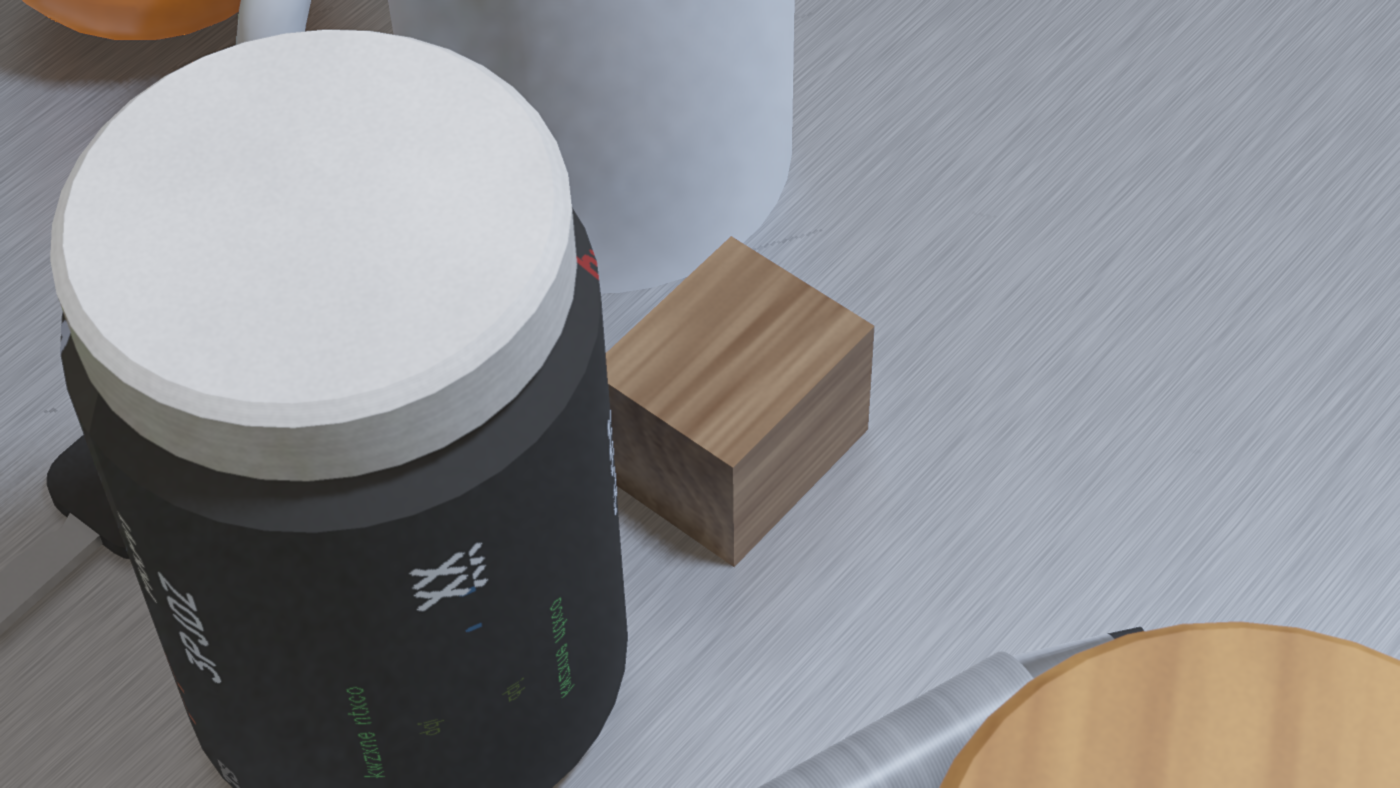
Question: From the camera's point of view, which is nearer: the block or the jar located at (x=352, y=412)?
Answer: the jar

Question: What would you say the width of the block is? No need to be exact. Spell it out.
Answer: forty-seven millimetres

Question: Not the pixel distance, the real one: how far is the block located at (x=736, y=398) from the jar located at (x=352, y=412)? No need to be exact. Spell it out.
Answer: one hundred eleven millimetres

